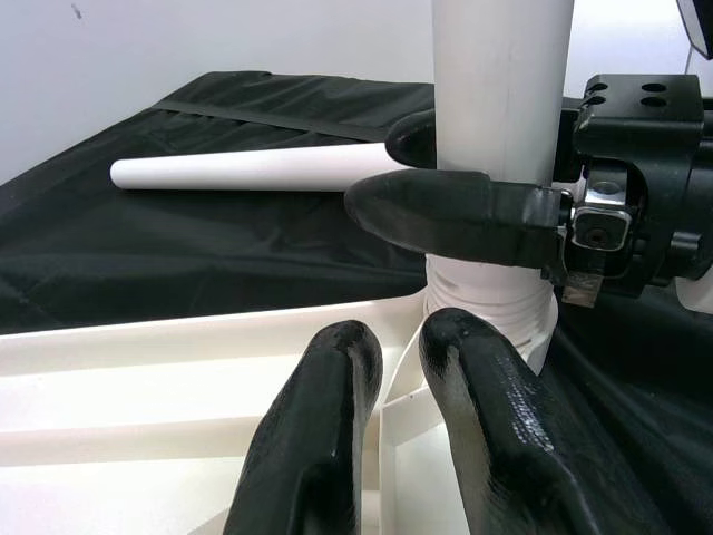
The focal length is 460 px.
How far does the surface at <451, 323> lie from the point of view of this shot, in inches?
Maybe 3.5 in.

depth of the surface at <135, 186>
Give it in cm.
Roughly 31.8 cm from the viewpoint.

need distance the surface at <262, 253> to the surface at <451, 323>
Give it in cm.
Straight line: 17.5 cm.

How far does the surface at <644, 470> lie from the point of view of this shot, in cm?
Somewhere near 14.8 cm.

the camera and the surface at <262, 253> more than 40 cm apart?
Nope.

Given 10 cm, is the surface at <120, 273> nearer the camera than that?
Nope.

